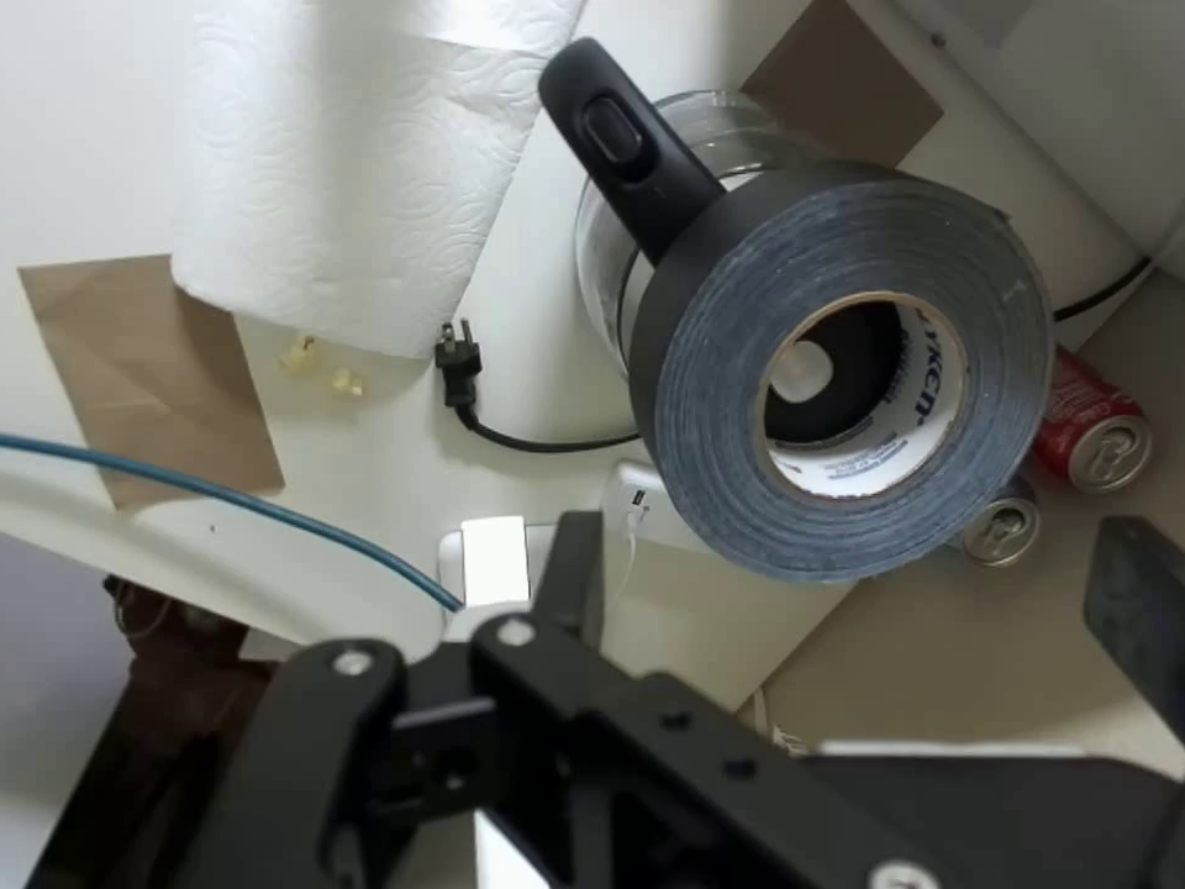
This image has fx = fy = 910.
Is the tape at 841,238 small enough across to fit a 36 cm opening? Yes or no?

yes

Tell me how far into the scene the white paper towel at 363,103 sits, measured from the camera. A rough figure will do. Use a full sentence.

In camera coordinates, the white paper towel at 363,103 has a depth of 48 cm.

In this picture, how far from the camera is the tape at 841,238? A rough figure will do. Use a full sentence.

The tape at 841,238 lies at roughly 29 cm from the camera.

